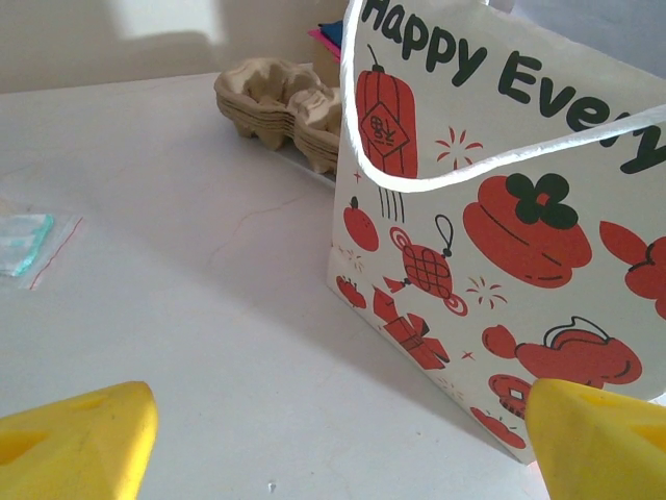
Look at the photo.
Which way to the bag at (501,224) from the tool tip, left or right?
To center on the bag at (501,224), the arm must translate right.
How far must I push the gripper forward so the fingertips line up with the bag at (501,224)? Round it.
Measured along the approach axis, the fingertips are short of the bag at (501,224) by 11 centimetres.
